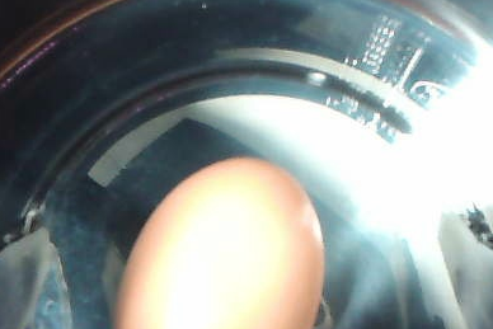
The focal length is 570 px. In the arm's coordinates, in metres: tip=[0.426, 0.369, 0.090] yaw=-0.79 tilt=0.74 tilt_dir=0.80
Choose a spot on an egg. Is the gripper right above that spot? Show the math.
Egg: at (220, 286)
Going straight down, the gripper lands at: (248, 228)
Offset right in the picture ≈ -0.005 m
Offset up in the picture ≈ -0.015 m
Picture right, in the arm's axes = (cos(yaw), sin(yaw)) = (cos(-0.79), sin(-0.79)) = (0.704, -0.710)
Picture up, in the arm's axes = (-sin(yaw), cos(yaw)) = (0.710, 0.704)
Move = offset right · picture right + offset up · picture up = -0.005 · (0.704, -0.710) + (-0.015) · (0.710, 0.704) = (-0.014, -0.007) m
Target = tip + move = (0.426, 0.369) + (-0.014, -0.007) = (0.412, 0.362) m
Distance to move = √((-0.014)² + (-0.007)²) = 0.016 m
Lined up (within 0.02 m)? 0.016 < 0.02, so yes
